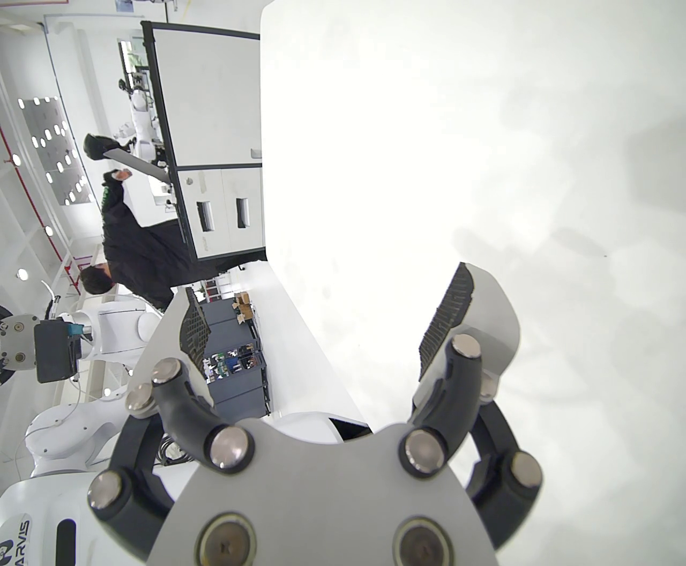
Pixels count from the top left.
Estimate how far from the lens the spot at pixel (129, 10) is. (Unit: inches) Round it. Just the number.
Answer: 151
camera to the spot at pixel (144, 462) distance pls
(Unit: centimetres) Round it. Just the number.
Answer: 6
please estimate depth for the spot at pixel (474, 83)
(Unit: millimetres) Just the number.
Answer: 176
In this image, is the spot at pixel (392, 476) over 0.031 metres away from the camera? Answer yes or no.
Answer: yes
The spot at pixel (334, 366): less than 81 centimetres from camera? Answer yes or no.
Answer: yes
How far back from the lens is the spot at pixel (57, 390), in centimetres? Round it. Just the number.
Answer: 361
